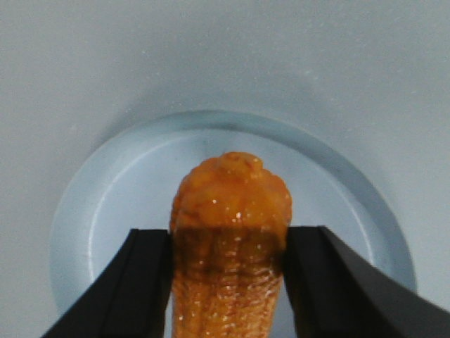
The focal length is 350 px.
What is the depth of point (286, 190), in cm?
11.8
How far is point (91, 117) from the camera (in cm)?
18.8
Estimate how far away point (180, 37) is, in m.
0.17
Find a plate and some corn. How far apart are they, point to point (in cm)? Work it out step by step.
Plate: at (124, 188), depth ≈ 19.2 cm
Corn: at (230, 220), depth ≈ 10.1 cm
Gap in the image plane ≈ 5.7 cm
Depth gap = 19.2 - 10.1 = 9.1 cm
Distance = √(gap in the image plane² + depth gap²) = √(5.7² + 9.1²) = 10.7 cm
